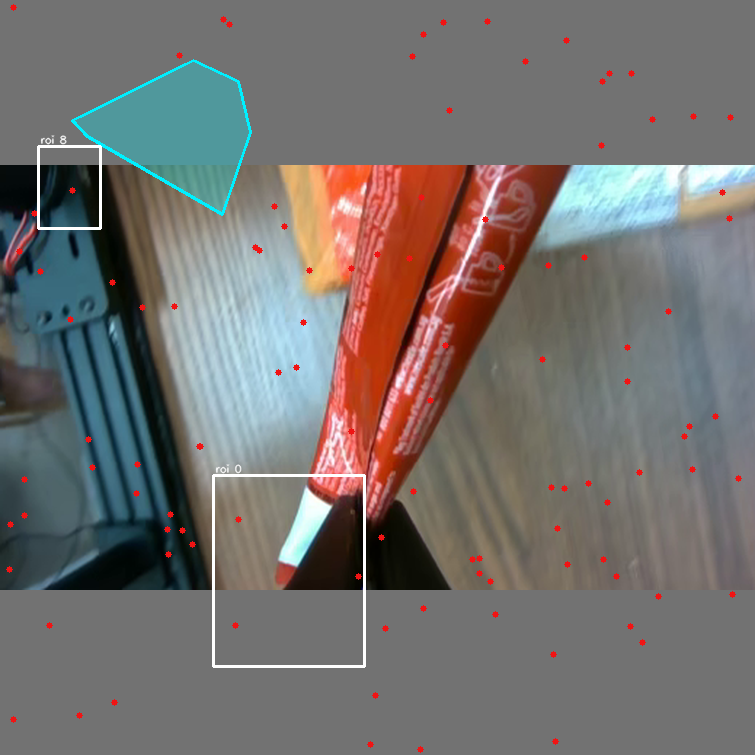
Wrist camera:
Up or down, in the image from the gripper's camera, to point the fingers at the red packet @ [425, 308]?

up

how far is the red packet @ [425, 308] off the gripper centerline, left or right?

0.8 centimetres to the right

